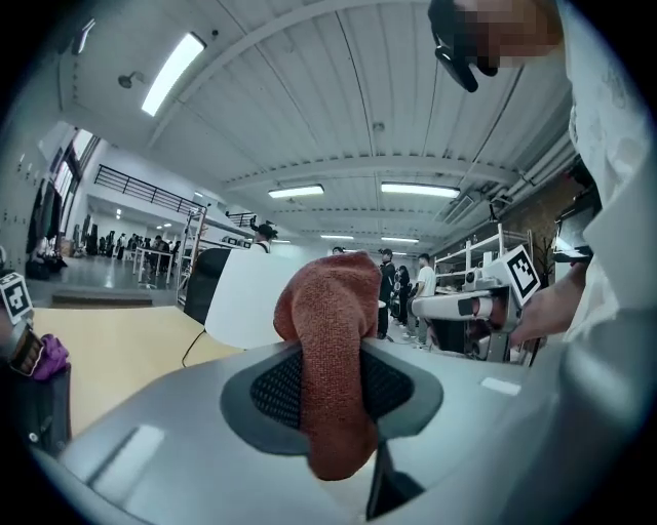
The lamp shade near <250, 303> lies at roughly 24.2 cm from the camera.
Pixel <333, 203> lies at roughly 391.2 cm from the camera.
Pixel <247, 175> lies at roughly 286.9 cm from the camera.
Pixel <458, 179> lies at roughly 197.8 cm from the camera.
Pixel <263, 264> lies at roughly 26.6 cm from the camera.
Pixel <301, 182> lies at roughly 300.2 cm from the camera.
